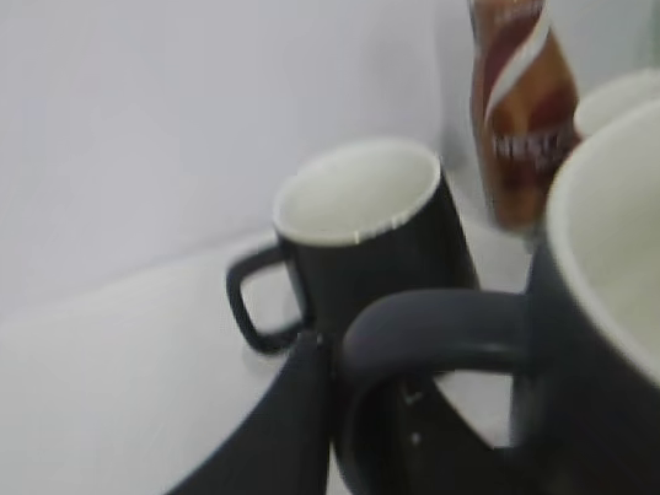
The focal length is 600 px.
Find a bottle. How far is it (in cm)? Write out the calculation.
Position in the image: (524, 98)
Endpoints: (473, 85), (574, 84)
Size in the image = sqrt((574 - 473)^2 + (85 - 84)^2) = 101 px
True size: about 5.0 cm
Distance = focal length * true size / size in the image = 600 * 5.0 / 101 = 29.7 cm
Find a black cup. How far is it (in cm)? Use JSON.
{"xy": [365, 186], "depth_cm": 30.8}
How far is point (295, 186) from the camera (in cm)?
29.7
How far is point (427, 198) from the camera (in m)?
0.252
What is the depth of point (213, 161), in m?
0.414
